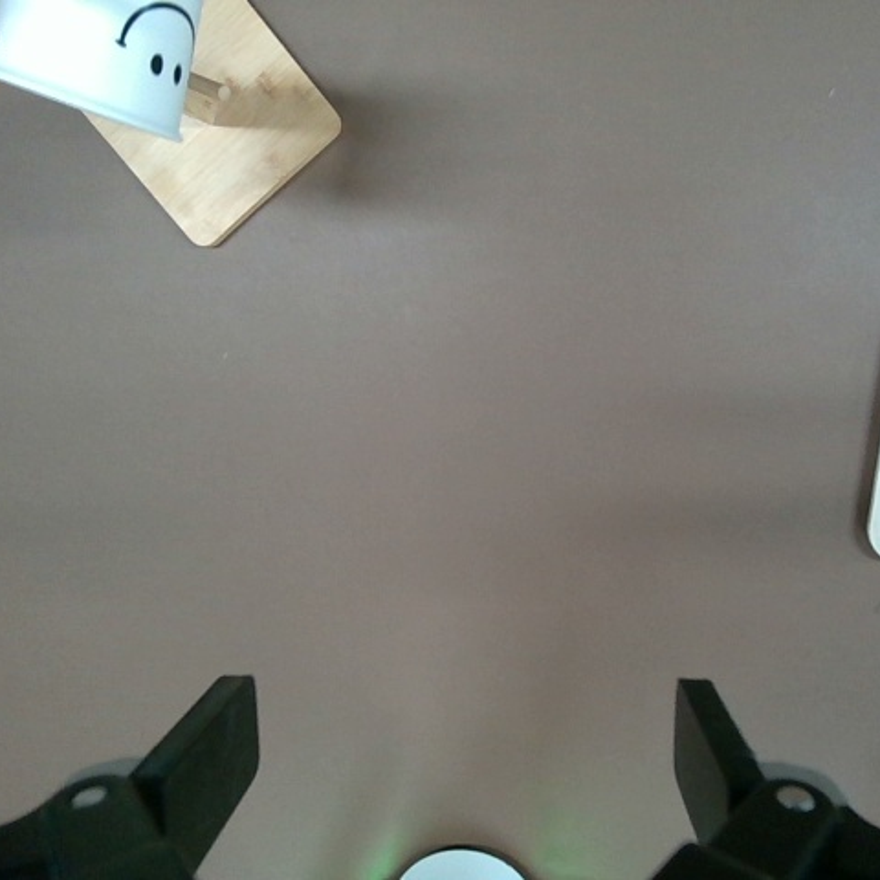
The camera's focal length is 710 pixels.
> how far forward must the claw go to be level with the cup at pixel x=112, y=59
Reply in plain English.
Looking down the gripper's axis, the fingertips are behind the cup at pixel x=112, y=59 by 17.2 centimetres.
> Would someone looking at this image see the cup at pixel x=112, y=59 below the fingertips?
No.
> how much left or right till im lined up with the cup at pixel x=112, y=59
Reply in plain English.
The arm's lateral step to align the jaws with the cup at pixel x=112, y=59 is 16.9 centimetres to the left.
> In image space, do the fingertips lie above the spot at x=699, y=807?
Yes.
